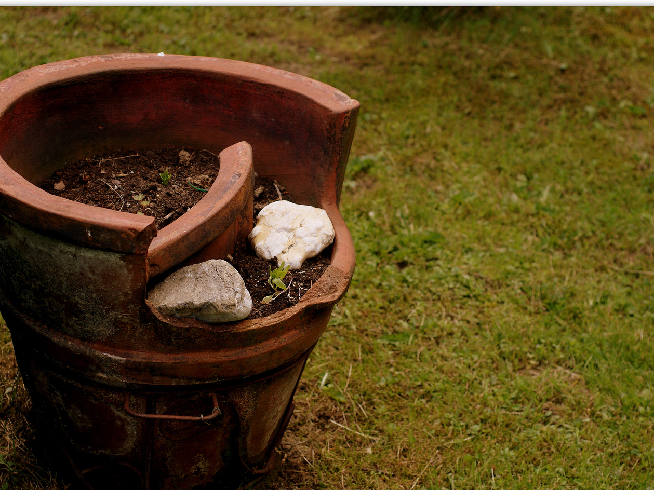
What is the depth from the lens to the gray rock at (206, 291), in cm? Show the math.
Edges: (147, 293), (250, 293)
Actual span parallel to the image plane ≈ 30.5 cm
Apparent span = 250 - 147 = 103 px
Focal length ≈ 660 px
Distance = focal length × actual span / apparent span = 660 × 30.5 / 103 = 195.4 cm
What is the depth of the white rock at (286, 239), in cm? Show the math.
Edges: (248, 234), (334, 234)
Actual span parallel to the image plane ≈ 31.1 cm
Apparent span = 334 - 248 = 86 px
Distance = focal length × actual span / apparent span = 660 × 31.1 / 86 = 238.7 cm
